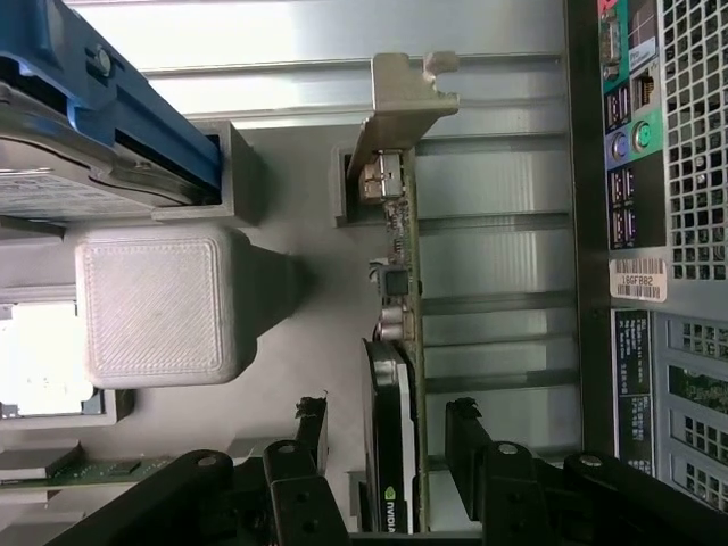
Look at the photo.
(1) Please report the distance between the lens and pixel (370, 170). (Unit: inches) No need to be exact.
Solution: About 6 in
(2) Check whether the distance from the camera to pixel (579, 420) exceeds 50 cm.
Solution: No
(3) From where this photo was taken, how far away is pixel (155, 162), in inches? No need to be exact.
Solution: About 5 in
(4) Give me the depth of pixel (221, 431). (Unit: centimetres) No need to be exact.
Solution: About 22 cm
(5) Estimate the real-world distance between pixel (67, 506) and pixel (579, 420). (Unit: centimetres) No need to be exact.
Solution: About 25 cm
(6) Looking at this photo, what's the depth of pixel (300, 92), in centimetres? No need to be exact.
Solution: About 22 cm
